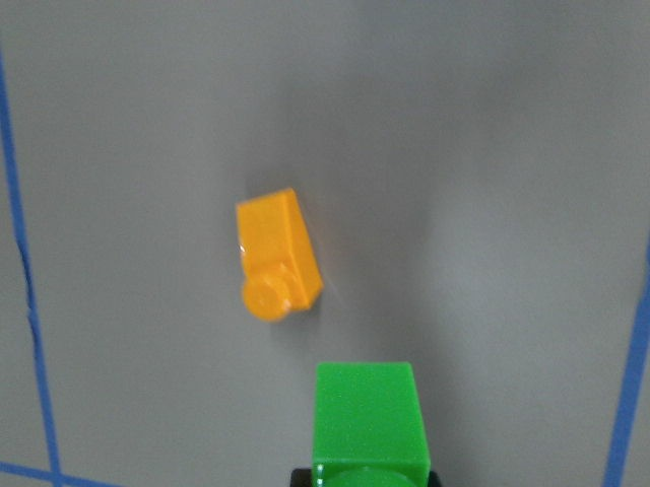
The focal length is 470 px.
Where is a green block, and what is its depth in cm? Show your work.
Position in the image: (369, 428)
Opposite edges: (315, 425), (423, 425)
Apparent size = 423 − 315 = 108 px
Actual size ≈ 3.1 cm
Depth = focal length × actual size / apparent size = 470 × 3.1 / 108 = 13.5 cm
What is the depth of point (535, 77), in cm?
25.2
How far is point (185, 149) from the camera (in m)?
0.30
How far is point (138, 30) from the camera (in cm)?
29.0
